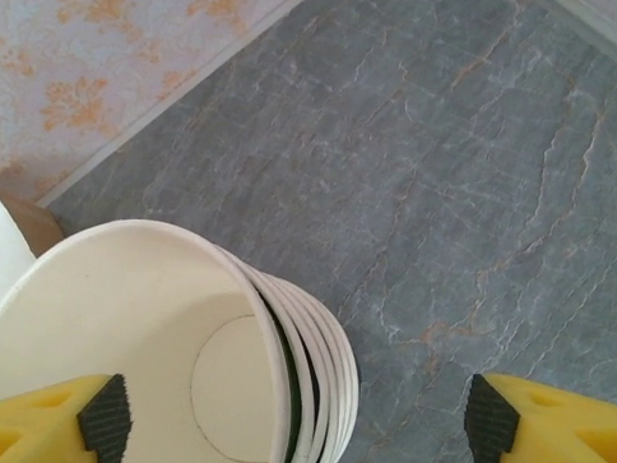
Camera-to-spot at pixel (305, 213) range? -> Somewhere near 34.5 cm.
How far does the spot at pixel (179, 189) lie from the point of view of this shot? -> Depth: 37.6 cm.
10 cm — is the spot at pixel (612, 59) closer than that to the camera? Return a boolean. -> false
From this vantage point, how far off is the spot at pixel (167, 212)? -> 37.3 cm.
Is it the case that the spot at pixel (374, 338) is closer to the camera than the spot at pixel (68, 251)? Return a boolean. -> false
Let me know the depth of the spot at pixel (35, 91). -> About 34.7 cm.
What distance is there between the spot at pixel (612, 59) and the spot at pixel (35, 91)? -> ~39.7 cm
